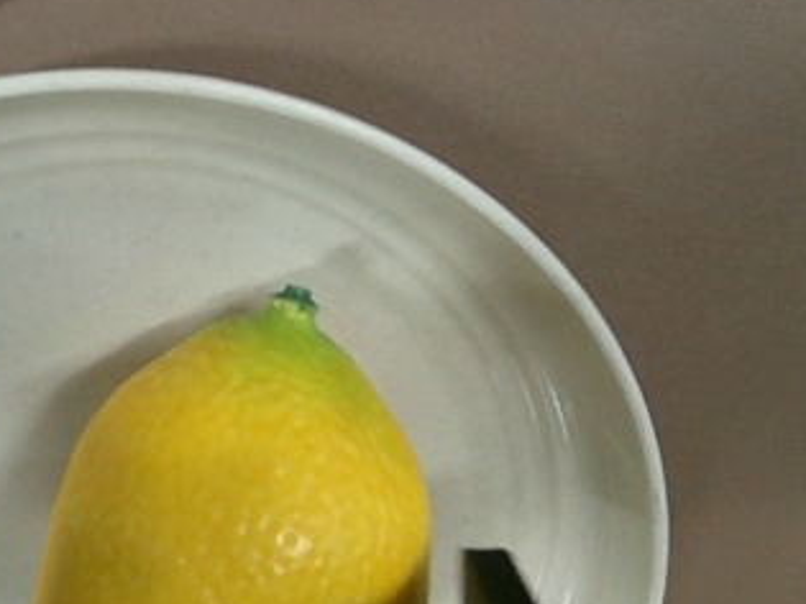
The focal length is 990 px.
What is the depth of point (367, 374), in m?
0.176
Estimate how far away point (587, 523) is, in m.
0.182
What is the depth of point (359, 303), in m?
0.173
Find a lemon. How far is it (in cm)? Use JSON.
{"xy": [234, 561], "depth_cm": 13.6}
